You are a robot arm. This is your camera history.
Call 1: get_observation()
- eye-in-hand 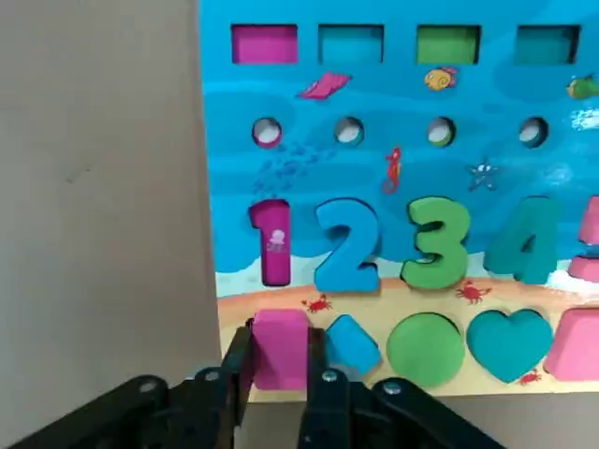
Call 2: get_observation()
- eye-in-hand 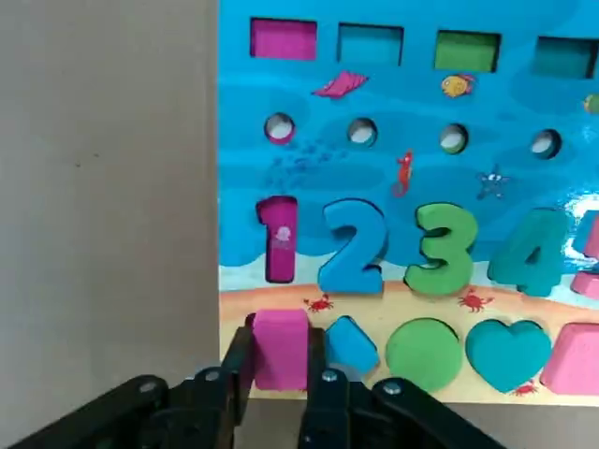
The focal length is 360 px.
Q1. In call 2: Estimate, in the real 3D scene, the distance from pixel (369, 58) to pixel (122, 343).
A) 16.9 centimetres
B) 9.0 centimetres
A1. A

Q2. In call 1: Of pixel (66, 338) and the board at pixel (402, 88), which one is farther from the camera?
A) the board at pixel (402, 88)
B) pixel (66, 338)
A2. B

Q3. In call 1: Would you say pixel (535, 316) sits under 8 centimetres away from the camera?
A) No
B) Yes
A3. A

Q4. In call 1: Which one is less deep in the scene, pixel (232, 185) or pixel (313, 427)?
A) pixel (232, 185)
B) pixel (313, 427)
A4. B

